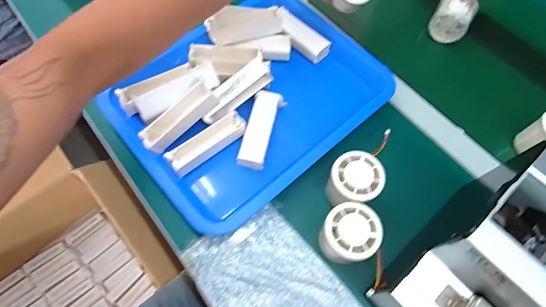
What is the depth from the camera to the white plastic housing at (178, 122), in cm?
39.2
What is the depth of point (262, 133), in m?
0.398
